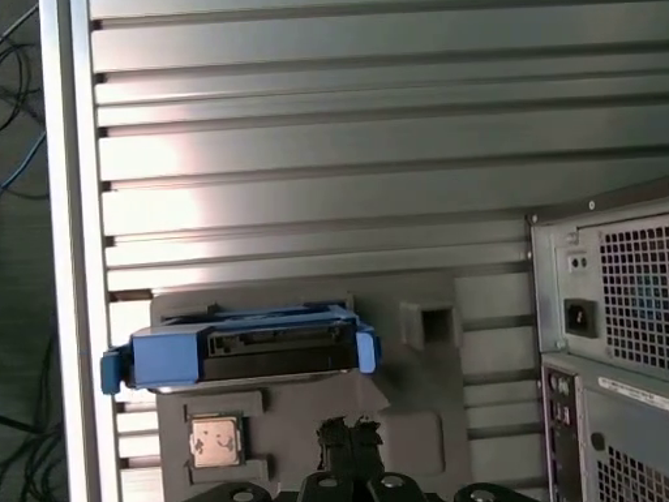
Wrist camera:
> Estimate depth: the surface at (159, 58).
approx. 371 mm
> How far is the surface at (605, 312) from me, looking through this camera?
approx. 319 mm
> Check whether the surface at (295, 3) lies at a greater depth than the surface at (14, 273).
no
> What is the distance between the surface at (14, 273) and the surface at (605, 312), measured point to point?
approx. 1207 mm
> If you measured straight from the surface at (174, 498) to the surface at (295, 3) with a ruler, what would you get?
approx. 366 mm
> Measure the surface at (159, 58) to the surface at (472, 140), straight line.
approx. 237 mm
> how far away is the surface at (174, 498) from the camera in this shot
approx. 350 mm
